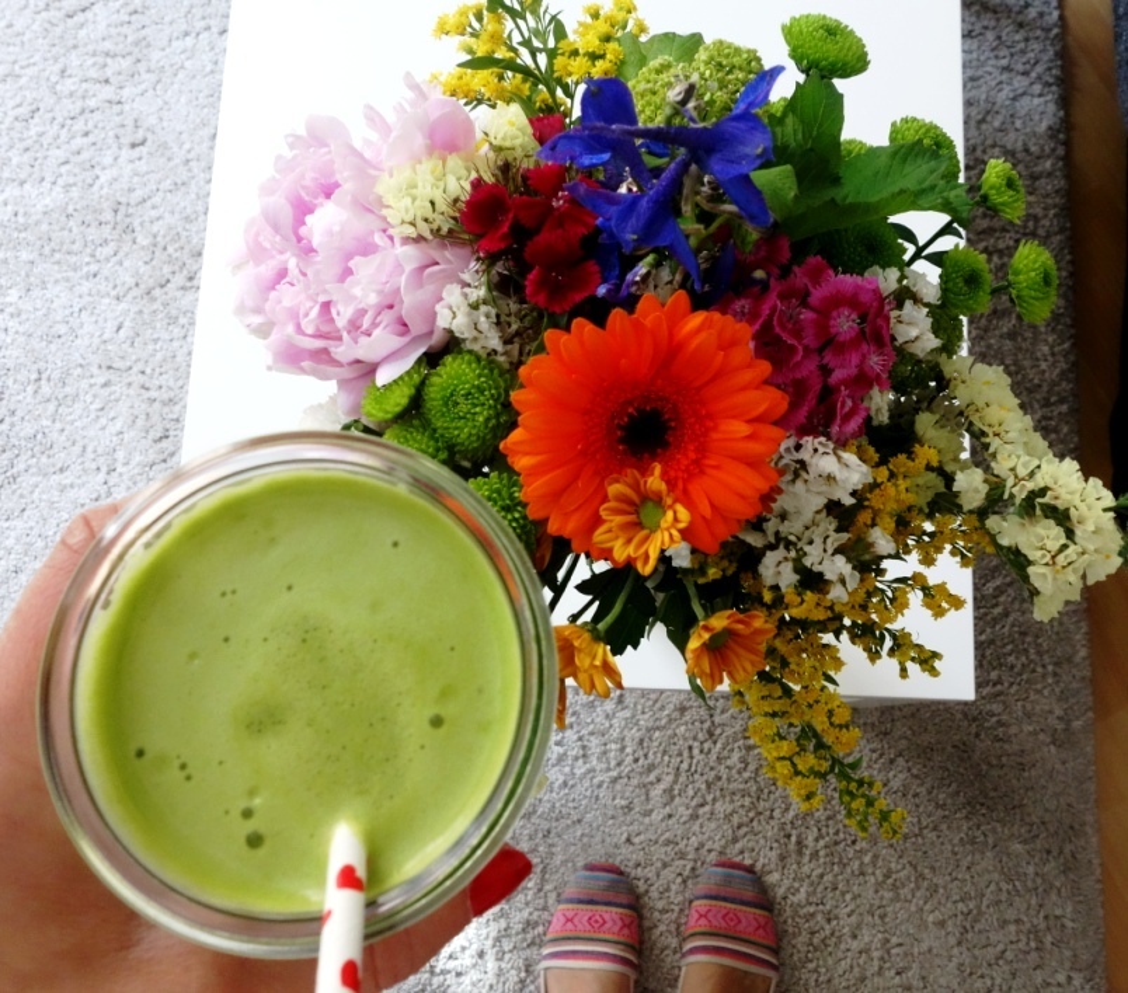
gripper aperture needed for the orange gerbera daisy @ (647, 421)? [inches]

3.8

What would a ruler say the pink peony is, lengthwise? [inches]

4.4

